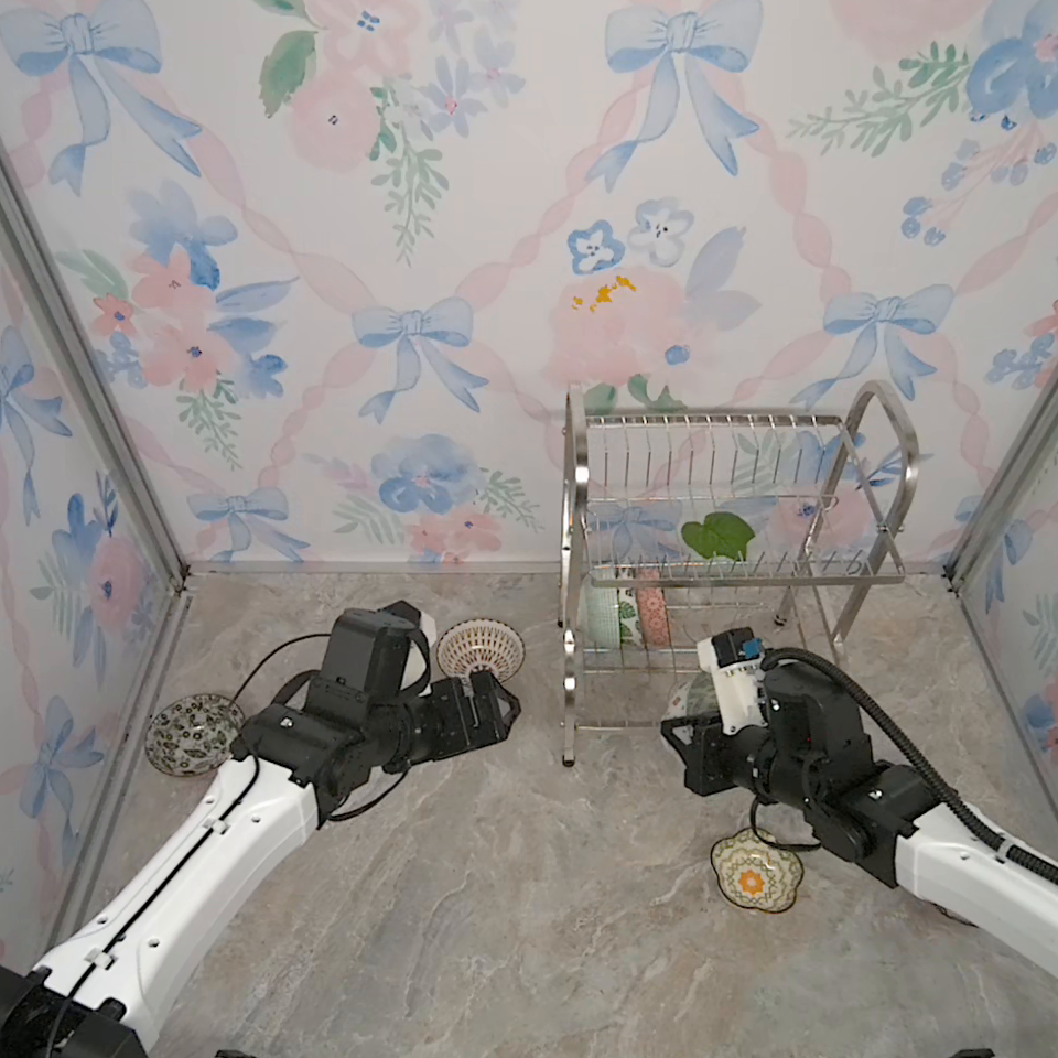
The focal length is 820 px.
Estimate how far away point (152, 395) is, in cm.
104.0
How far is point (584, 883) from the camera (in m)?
0.93
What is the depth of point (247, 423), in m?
1.08
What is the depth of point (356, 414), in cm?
107.2
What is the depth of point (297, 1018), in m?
0.83
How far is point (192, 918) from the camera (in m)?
0.46
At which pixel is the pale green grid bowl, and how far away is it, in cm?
(598, 602), 101.8 cm
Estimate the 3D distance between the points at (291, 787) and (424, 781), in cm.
47.3
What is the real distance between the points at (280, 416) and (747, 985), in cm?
88.1
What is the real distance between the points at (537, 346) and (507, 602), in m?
0.36
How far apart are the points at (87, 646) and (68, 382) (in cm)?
32.1
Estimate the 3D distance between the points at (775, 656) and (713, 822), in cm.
34.0
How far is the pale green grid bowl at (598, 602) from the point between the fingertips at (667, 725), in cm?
23.2
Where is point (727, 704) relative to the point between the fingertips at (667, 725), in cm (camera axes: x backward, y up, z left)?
9.6, 2.7, -3.8
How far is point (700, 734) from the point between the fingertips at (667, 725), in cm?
11.0
